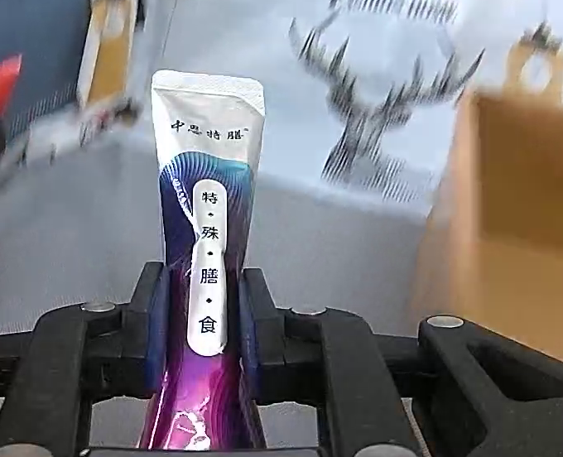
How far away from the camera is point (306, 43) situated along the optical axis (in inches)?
23.11

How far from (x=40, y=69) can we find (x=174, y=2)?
192mm

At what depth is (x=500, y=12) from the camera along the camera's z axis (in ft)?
1.821

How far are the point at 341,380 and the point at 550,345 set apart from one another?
30.2 centimetres

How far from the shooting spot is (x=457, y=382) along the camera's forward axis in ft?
0.262

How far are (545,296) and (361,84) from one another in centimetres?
29.1

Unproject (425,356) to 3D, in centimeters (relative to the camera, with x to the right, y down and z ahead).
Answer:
(2.2, 2.0, 9.3)

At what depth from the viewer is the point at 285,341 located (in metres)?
0.101

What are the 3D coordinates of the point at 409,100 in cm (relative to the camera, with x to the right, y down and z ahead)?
(12.4, -12.0, 57.7)

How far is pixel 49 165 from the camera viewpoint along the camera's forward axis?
1.610ft

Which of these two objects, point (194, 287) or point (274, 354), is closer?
point (274, 354)

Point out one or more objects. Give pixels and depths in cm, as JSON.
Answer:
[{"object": "box", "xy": [459, 243], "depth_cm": 23.6}, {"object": "slim purple-and-silver sachet", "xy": [207, 235], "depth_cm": 13.2}]

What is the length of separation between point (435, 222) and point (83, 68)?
1.134ft

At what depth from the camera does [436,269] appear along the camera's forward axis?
0.294 meters

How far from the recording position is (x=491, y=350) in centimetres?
8.9

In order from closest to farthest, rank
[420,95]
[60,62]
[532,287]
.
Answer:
[532,287], [60,62], [420,95]

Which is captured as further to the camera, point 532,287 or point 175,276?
point 532,287

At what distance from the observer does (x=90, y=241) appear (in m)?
0.411
